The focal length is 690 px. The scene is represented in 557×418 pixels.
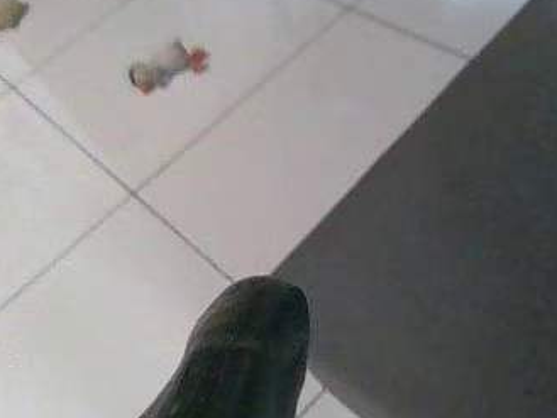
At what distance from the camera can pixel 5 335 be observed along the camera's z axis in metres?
1.130

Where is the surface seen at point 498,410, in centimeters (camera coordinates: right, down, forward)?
(14.7, 13.6, 43.2)

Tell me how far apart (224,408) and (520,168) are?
20.01 inches

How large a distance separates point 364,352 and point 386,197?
0.459 ft

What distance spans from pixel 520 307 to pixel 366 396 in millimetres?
132

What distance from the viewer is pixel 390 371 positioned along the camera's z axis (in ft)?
1.592

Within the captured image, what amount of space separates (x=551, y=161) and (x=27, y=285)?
36.42 inches

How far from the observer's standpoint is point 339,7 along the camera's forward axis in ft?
4.420

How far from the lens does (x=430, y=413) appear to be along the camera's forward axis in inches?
18.06

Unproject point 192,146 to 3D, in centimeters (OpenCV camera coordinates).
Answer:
(-15.0, -10.8, 124.7)

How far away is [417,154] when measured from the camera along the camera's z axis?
1.919ft

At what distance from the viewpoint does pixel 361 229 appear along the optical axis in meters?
0.562

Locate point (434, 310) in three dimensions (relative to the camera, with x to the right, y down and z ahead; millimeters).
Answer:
(115, 76, 492)

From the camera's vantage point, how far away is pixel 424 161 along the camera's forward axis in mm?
576

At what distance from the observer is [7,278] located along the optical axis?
1210mm

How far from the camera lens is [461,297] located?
48.8 cm
